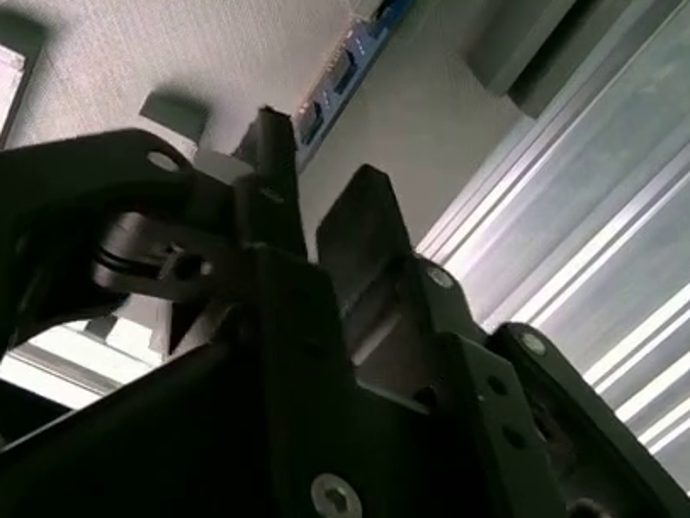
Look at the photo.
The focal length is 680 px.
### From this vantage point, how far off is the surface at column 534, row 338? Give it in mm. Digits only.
132

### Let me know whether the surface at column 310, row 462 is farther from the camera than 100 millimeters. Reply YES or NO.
NO

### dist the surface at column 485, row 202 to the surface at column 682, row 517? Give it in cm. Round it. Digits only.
12

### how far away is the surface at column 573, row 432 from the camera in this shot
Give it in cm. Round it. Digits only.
11

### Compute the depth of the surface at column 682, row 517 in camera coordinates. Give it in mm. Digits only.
100

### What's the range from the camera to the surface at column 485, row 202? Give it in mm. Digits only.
206

